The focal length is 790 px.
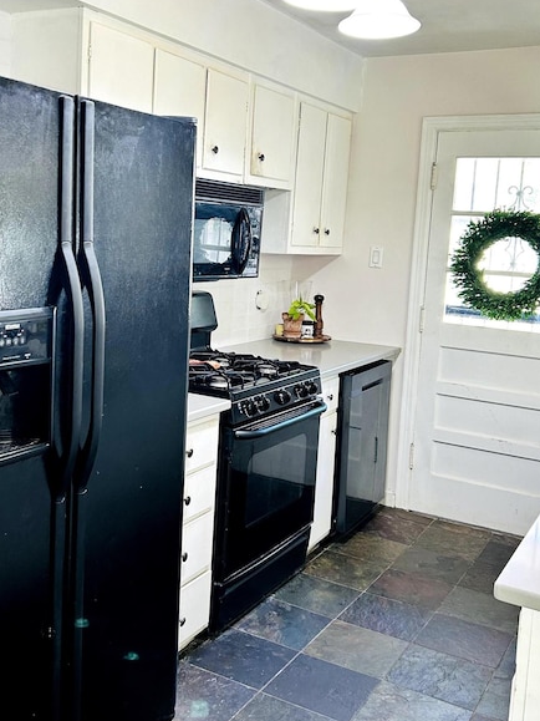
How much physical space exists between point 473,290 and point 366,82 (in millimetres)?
1270

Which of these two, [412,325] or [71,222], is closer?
[71,222]

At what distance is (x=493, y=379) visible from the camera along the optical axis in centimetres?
418

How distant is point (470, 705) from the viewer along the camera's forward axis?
2.69m

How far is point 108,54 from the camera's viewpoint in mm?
2504

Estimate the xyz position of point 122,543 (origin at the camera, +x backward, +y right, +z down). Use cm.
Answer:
(-205, -38, 47)

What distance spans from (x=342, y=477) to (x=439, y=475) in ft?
2.64

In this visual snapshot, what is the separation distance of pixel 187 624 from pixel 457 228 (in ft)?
8.04

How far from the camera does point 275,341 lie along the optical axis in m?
4.25

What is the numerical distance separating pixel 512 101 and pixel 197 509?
2.60 m

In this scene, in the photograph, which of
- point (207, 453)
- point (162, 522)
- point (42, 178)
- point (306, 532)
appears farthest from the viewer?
point (306, 532)

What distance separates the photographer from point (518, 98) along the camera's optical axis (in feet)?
12.9

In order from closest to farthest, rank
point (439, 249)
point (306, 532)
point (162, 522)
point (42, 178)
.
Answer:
1. point (42, 178)
2. point (162, 522)
3. point (306, 532)
4. point (439, 249)

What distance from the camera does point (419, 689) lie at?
2761mm

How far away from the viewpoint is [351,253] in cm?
444

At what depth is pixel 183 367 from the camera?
7.17 feet

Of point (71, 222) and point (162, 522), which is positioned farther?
point (162, 522)

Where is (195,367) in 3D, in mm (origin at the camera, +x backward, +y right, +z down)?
(-3230, -303, 29)

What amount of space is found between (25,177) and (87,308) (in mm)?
339

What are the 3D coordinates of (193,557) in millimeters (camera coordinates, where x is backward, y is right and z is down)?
(-2745, -263, 670)

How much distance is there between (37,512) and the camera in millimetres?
1779

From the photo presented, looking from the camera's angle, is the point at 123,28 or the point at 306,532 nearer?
the point at 123,28

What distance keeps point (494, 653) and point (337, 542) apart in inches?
41.8
